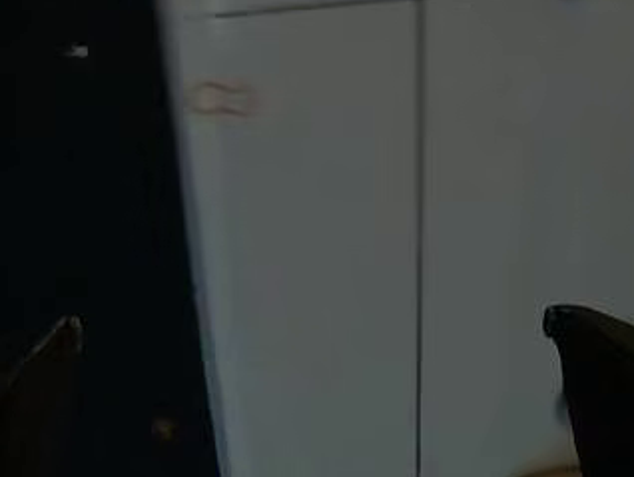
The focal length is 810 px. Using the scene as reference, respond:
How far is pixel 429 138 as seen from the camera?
2.261 feet

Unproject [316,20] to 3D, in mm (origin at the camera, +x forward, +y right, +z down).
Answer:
(621, -2, -167)

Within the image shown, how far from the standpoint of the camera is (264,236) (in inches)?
27.23

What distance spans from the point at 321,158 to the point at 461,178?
13.0cm

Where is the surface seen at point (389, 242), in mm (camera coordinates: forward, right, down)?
(734, 64, 3)

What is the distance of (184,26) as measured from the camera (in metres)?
0.59

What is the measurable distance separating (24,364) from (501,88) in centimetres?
64.2

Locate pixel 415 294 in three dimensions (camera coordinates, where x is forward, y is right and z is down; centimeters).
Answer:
(76.8, 9.1, 5.1)

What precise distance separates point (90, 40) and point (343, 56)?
0.641 feet

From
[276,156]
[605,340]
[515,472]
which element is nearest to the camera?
[605,340]

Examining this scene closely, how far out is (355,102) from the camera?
65.5 cm

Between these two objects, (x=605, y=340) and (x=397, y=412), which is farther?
(x=397, y=412)

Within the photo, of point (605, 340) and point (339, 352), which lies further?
point (339, 352)

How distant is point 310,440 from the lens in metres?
0.80

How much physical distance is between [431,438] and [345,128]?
36.1 cm

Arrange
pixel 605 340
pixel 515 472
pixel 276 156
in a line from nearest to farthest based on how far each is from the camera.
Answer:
pixel 605 340 → pixel 276 156 → pixel 515 472

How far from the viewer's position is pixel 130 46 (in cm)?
59.0

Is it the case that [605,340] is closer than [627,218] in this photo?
Yes

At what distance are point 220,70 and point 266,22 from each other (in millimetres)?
50

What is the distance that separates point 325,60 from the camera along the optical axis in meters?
0.63

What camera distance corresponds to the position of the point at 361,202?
70.6 cm

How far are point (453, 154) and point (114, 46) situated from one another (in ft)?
0.98

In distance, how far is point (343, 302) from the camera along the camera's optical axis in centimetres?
74.7
